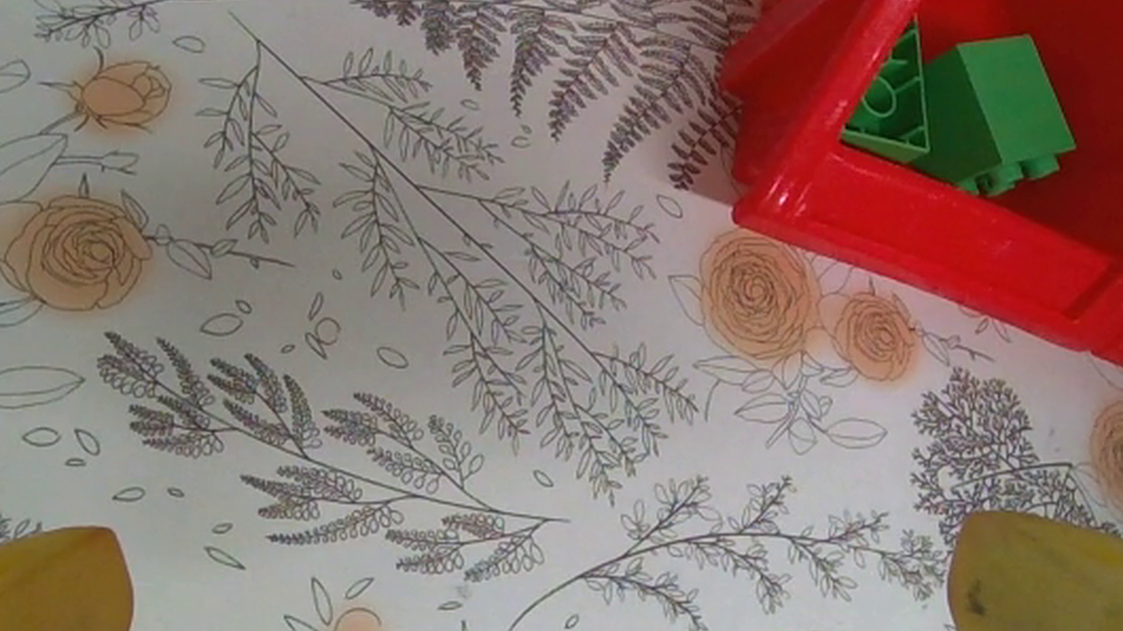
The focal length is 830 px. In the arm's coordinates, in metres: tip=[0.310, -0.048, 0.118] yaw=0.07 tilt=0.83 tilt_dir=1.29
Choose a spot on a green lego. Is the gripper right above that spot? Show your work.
Green lego: at (992, 109)
Going straight down, the gripper lands at: (378, 548)
Error right in the image ≈ 0.169 m
Error up in the image ≈ 0.118 m
Image right, in the arm's axes = (cos(yaw), sin(yaw)) = (cos(0.07), sin(0.07)) = (0.998, 0.070)
Image up, in the arm's axes = (-sin(yaw), cos(yaw)) = (-0.070, 0.998)
Move = error right × image right + error up × image up = 0.169 × (0.998, 0.070) + 0.118 × (-0.070, 0.998) = (0.160, 0.130) m
Target = tip + move = (0.310, -0.048) + (0.160, 0.130) = (0.470, 0.082) m
Distance to move = √(0.160² + 0.130²) = 0.206 m
Lined up (within 0.02 m)? 0.206 ≥ 0.02, so no
